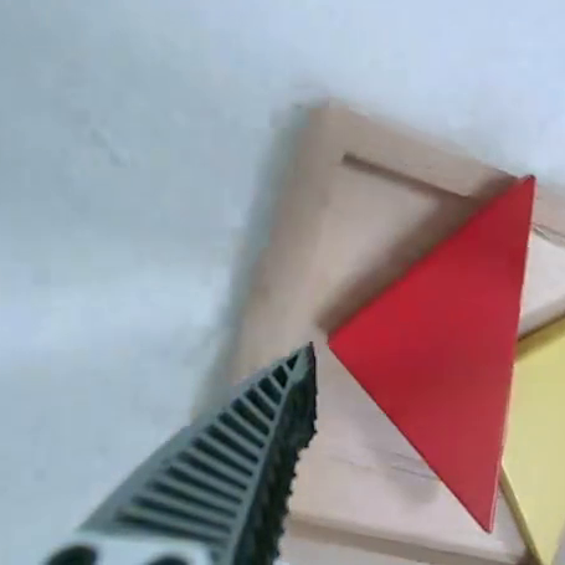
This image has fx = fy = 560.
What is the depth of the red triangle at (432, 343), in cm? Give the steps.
Physical span: about 4.9 cm
Edges: (335, 331), (514, 354)
Span in pixels = sqrt((514 - 335)^2 + (354 - 331)^2) = 180 px
Distance from the camera = focal length * physical span / span in pixels = 560 * 4.9 / 180 = 15.2 cm
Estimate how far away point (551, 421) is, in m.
0.172
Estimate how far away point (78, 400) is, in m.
0.148
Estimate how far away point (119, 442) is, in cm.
15.1
